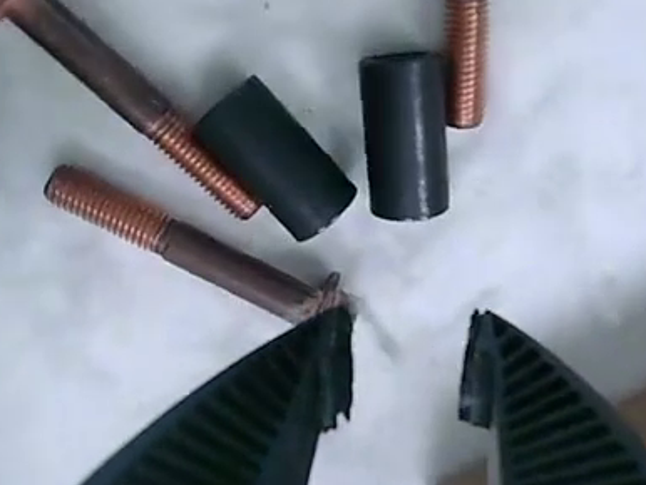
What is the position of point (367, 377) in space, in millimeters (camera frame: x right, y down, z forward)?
(11, 34, 191)

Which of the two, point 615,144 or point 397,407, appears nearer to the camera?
point 615,144

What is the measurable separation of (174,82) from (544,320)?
0.10 m

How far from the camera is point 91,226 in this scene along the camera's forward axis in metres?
0.18

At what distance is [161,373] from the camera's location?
0.631ft

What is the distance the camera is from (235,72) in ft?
0.54

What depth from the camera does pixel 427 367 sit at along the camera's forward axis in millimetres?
188

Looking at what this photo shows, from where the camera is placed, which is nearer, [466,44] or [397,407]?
[466,44]

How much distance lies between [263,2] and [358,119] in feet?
0.10

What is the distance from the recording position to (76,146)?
0.17 m

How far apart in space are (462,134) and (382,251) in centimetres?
3.4

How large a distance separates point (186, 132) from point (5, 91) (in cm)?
4.0

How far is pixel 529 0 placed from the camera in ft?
0.51

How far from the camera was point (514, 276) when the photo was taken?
17.7 cm

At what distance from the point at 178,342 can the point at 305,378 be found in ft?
0.27

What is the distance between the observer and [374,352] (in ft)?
0.62

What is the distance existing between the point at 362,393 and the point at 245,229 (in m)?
0.05

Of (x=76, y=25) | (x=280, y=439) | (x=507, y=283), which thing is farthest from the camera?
(x=507, y=283)

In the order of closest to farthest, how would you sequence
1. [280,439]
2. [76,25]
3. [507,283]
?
[280,439]
[76,25]
[507,283]

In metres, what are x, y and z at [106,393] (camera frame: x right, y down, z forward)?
(-0.053, 0.037, 0.195)

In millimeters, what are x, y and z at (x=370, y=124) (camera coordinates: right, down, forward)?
(10, -25, 158)

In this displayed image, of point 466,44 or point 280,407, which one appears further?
point 466,44

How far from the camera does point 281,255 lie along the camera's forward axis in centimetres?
17.9
